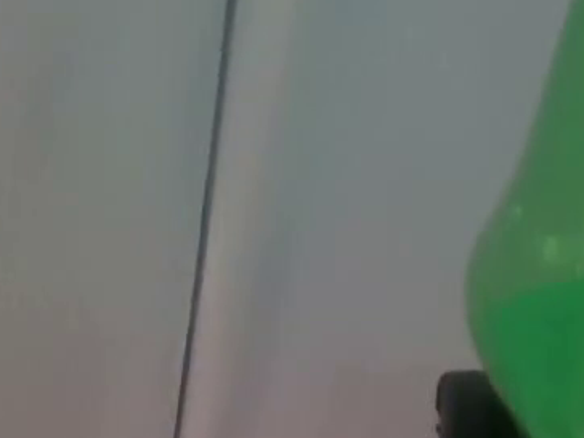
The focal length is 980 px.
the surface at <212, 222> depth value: 32.3 centimetres.
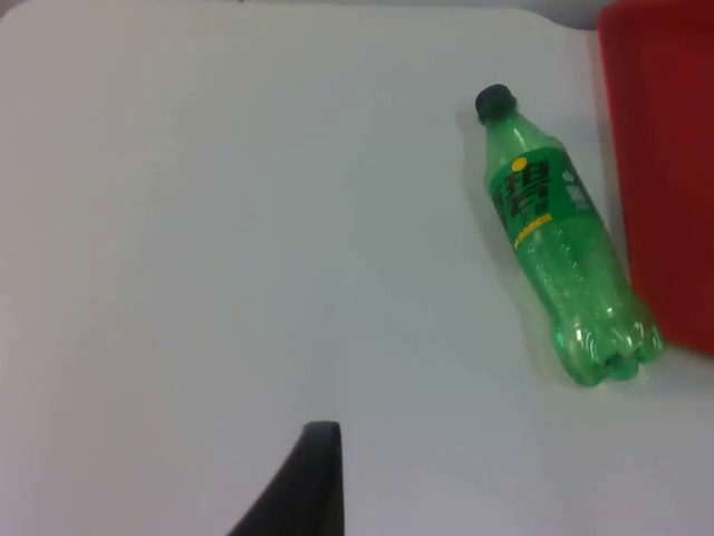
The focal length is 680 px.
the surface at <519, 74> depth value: 60.0 centimetres.
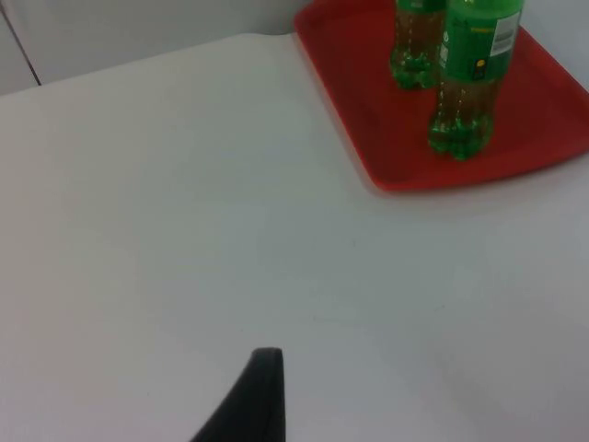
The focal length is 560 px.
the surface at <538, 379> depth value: 41.6 centimetres.
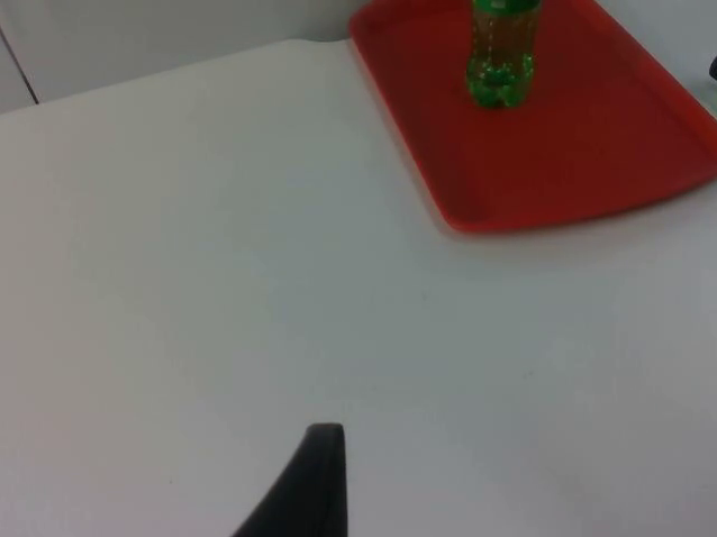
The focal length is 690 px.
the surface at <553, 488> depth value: 40.6 centimetres.
